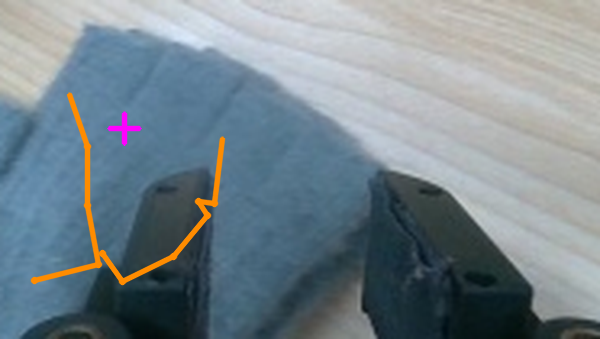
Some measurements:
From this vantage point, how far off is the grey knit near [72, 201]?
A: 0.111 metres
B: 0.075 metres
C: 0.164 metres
C
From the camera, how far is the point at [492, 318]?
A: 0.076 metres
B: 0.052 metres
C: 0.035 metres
A
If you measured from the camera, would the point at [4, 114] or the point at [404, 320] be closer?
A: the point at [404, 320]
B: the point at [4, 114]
A
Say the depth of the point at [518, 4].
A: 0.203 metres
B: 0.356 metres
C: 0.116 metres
A
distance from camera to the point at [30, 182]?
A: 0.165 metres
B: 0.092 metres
A
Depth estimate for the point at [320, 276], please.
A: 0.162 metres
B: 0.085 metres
A
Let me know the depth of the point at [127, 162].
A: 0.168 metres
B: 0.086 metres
A
